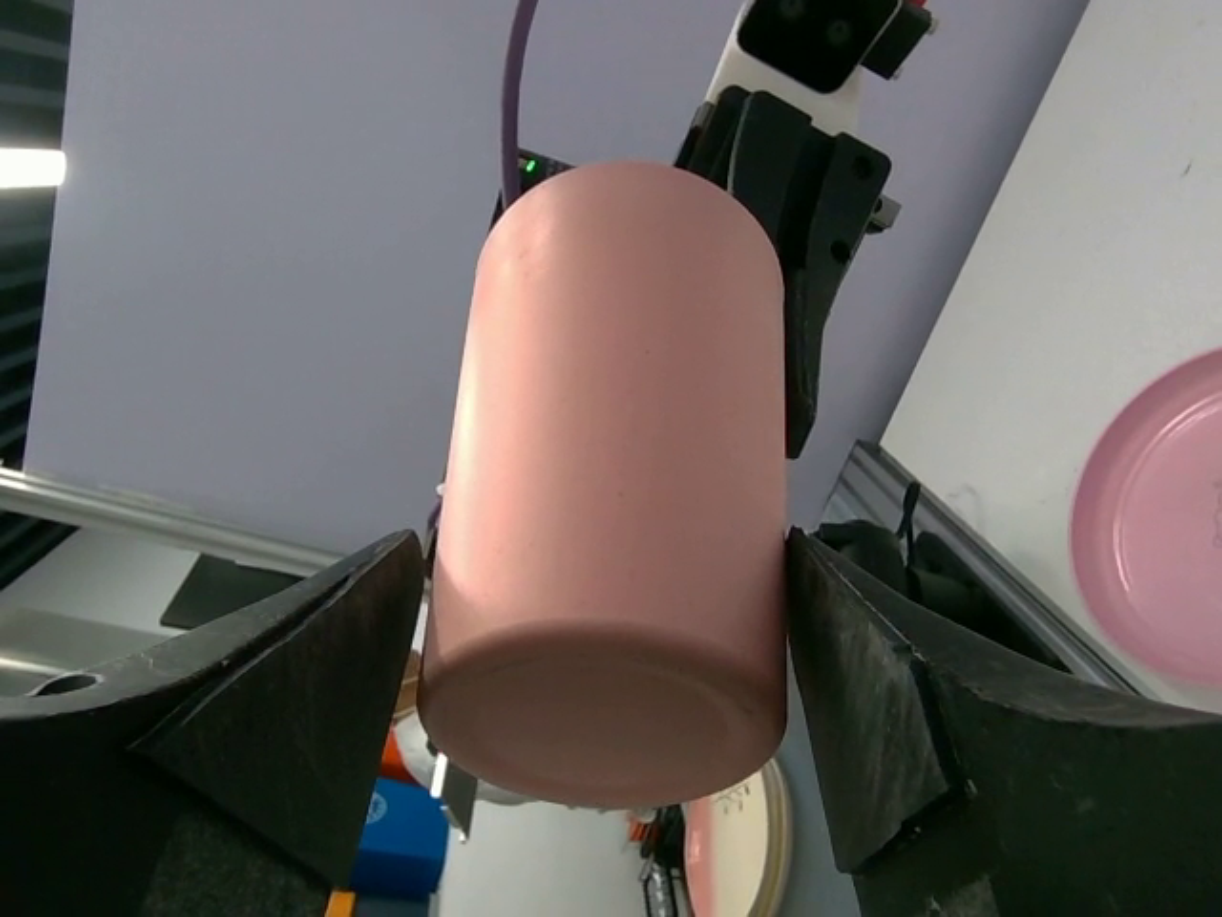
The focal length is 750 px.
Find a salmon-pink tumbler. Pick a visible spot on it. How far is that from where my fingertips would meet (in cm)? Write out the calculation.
Where the fingertips would meet: at (598, 548), depth ~ 14.9 cm
Salmon-pink tumbler: at (604, 640), depth ~ 11.2 cm
Ahead = object depth - fingertip depth = 11.2 - 14.9 = -3.7 cm
Right of the fingertips ~ 0.2 cm
Down from the fingertips ~ 0.9 cm
Distance = sqrt(ahead**2 + right**2 + down**2) = sqrt((-3.7)**2 + 0.2**2 + 0.9**2) = 3.8 cm
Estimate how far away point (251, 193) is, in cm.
70.0
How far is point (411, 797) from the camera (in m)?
2.812
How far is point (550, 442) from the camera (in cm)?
13.3
